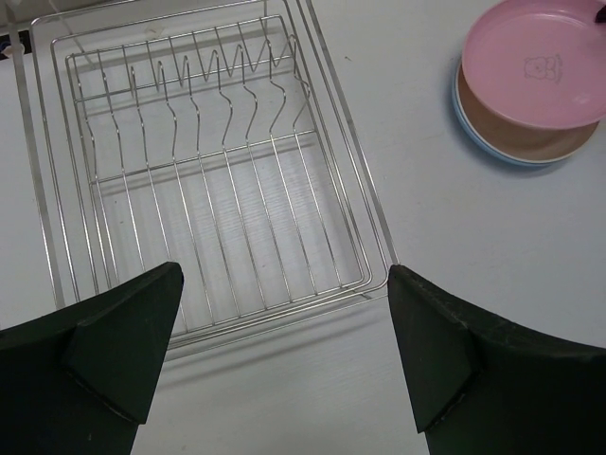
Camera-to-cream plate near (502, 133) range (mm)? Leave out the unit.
476
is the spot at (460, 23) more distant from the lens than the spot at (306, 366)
Yes
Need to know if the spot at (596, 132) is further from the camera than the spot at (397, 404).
Yes
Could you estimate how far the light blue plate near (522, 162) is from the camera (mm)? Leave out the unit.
472
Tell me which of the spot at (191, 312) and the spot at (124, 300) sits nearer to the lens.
spot at (124, 300)
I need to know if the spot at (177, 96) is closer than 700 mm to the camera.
Yes
